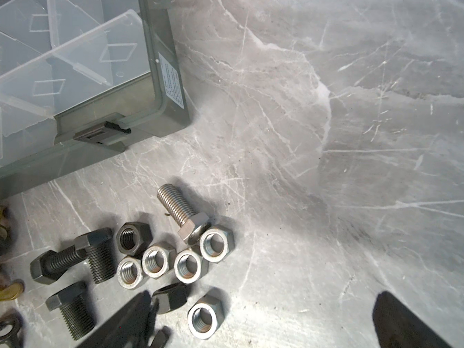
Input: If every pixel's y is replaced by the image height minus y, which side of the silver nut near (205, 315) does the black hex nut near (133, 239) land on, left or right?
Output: Left.
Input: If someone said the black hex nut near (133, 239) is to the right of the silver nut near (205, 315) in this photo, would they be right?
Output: No.
